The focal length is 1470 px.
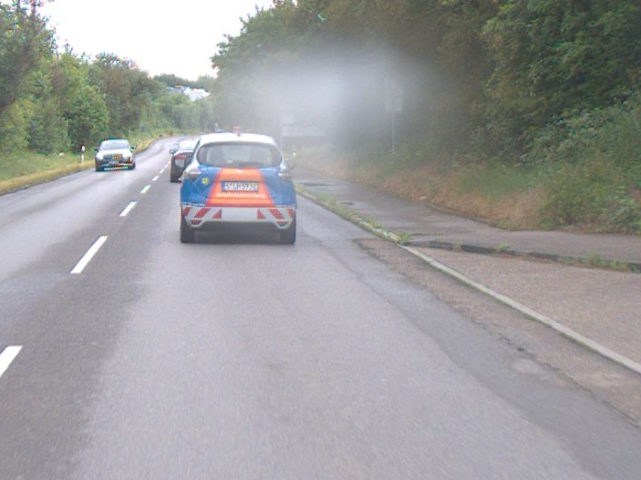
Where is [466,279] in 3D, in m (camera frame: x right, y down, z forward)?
(1.62, 0.41, 16.65)

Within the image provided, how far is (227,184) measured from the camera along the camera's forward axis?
2043 centimetres

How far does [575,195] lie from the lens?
2210 centimetres

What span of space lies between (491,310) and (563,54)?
1499 cm

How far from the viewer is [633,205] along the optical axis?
2058cm

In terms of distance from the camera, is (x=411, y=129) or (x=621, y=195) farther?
(x=411, y=129)

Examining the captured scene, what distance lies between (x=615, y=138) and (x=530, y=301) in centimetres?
921

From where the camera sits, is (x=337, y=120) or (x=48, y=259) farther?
(x=337, y=120)

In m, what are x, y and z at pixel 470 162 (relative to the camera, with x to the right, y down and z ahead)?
(3.54, -1.77, 35.26)

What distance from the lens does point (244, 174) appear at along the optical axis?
66.8 feet

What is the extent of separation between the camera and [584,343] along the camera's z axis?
1156cm

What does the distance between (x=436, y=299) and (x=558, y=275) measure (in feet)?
8.44

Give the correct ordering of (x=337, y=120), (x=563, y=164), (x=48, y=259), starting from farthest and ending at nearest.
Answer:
(x=337, y=120)
(x=563, y=164)
(x=48, y=259)

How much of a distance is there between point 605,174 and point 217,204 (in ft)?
20.2

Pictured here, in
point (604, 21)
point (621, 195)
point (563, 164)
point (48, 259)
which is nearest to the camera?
point (48, 259)

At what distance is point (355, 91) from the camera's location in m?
58.5

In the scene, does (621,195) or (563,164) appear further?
(563,164)

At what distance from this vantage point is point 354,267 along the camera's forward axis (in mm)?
18138

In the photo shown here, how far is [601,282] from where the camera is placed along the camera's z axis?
51.7 ft

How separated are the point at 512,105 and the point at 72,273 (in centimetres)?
1394

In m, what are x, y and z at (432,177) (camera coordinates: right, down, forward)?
(2.54, -1.38, 33.63)

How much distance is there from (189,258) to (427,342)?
750 cm

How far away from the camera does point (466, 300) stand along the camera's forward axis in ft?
47.8
